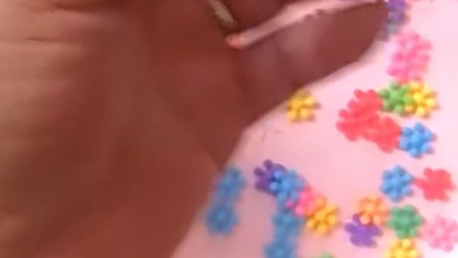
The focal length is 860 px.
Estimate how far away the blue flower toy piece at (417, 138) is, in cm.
68.5
